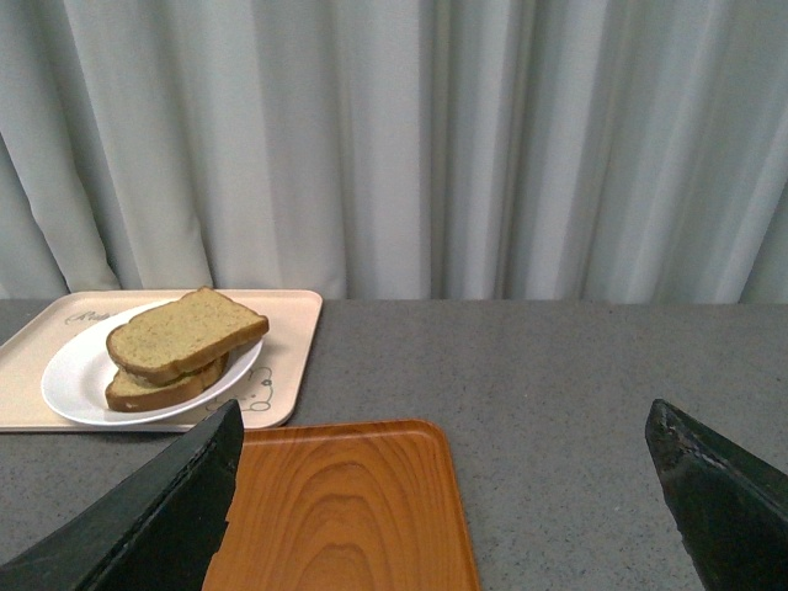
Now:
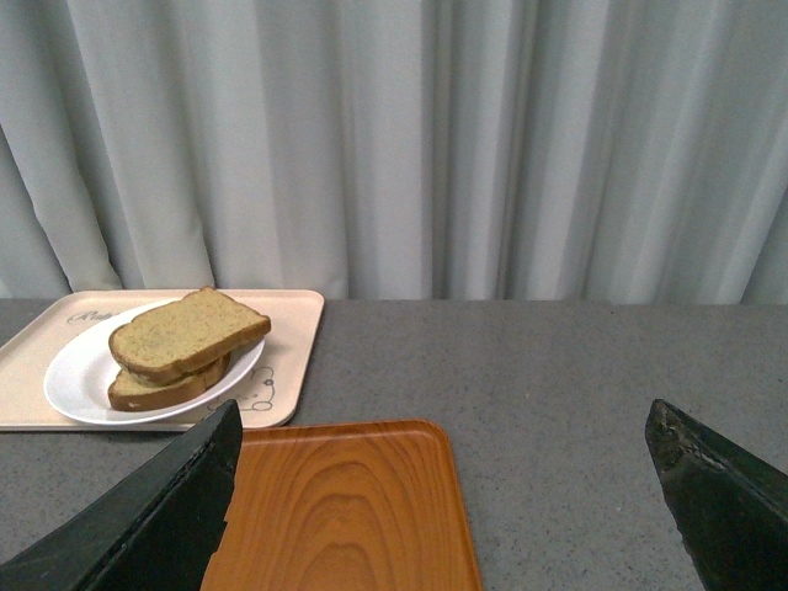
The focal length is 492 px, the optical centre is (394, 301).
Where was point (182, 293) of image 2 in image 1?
[180, 294]
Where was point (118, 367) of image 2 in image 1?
[116, 368]
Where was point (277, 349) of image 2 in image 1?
[275, 349]
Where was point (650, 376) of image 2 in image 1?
[649, 375]
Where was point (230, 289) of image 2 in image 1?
[228, 290]
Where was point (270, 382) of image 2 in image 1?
[268, 382]
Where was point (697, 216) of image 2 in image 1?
[695, 215]
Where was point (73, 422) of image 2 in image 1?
[70, 423]
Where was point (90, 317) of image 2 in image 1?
[88, 317]
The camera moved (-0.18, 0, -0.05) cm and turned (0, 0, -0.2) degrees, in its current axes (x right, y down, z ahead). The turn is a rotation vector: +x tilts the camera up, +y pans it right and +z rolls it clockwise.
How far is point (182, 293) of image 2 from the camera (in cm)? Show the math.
Match in image 1: (180, 294)
Lens distortion: small
With the camera's turn undone = (180, 294) rotated by (0, 0, 0.2) degrees = (180, 293)
Parallax in x = 180 - 182 = -2 px, too small to triangulate
Depth by eye ~ 69.4 cm
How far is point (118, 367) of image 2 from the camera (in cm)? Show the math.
Match in image 1: (116, 368)
Lens distortion: small
With the camera's turn undone = (116, 368) rotated by (0, 0, 0.2) degrees = (116, 367)
Parallax in x = 116 - 118 = -2 px, too small to triangulate
Depth by eye ~ 55.6 cm
